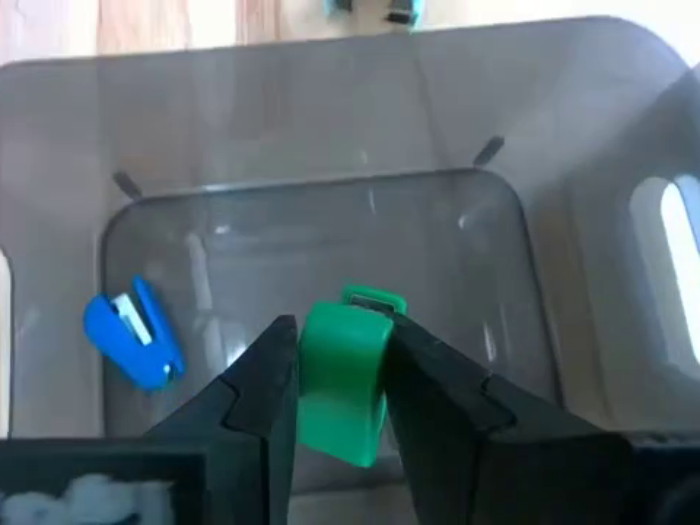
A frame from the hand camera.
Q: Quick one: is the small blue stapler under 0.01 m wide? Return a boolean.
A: False
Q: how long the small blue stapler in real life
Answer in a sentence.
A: From one end to the other, the small blue stapler is roughly 0.035 m.
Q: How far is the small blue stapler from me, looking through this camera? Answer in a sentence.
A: The small blue stapler lies at roughly 0.164 m from the camera.
